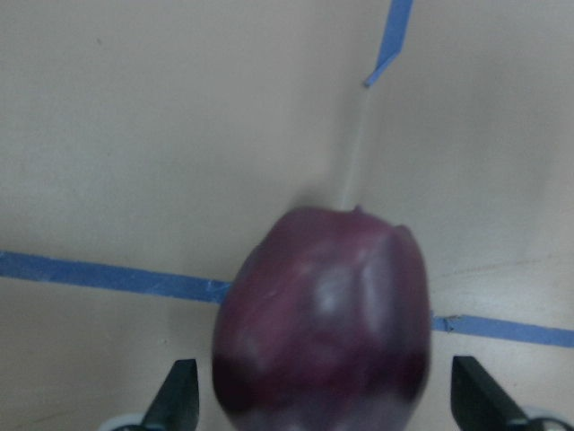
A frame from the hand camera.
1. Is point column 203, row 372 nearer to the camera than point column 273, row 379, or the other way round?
point column 273, row 379
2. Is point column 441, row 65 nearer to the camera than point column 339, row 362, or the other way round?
point column 339, row 362
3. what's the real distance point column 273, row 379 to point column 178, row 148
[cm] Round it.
10
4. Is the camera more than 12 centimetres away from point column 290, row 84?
Yep.
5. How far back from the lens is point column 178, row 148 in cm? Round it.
17
